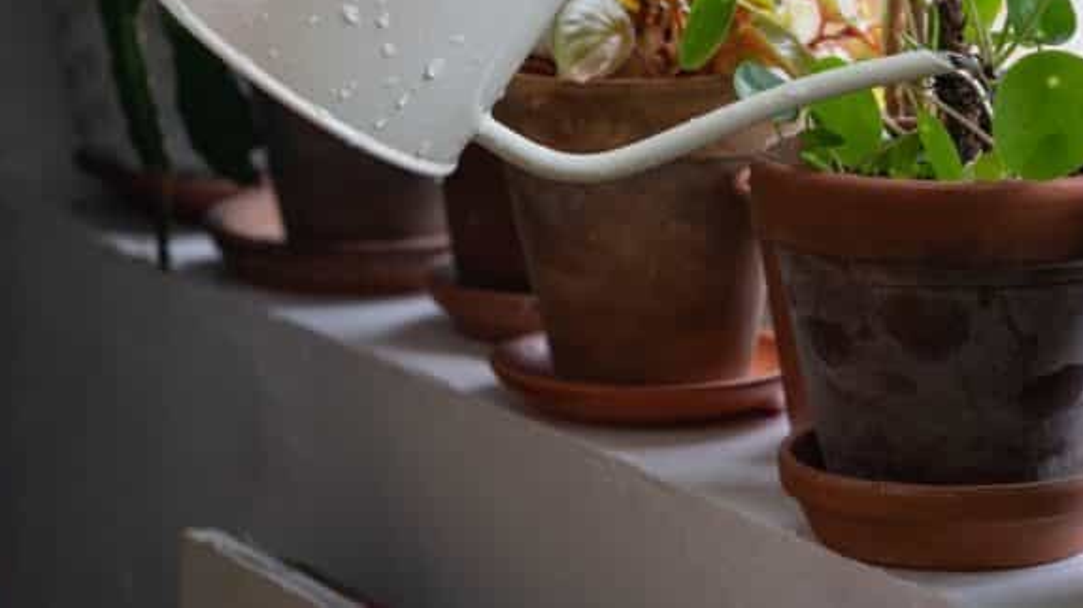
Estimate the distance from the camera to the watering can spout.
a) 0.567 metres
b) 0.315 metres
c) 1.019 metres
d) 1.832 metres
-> c) 1.019 metres
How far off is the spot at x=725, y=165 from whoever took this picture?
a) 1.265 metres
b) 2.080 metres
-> a) 1.265 metres
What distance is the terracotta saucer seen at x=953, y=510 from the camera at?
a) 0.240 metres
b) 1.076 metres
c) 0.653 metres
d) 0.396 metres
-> b) 1.076 metres
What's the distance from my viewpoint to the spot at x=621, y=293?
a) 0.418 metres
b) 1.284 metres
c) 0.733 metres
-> b) 1.284 metres
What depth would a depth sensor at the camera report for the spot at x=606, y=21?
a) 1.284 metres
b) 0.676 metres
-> a) 1.284 metres
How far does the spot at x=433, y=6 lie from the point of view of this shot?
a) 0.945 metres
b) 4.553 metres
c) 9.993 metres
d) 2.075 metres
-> a) 0.945 metres
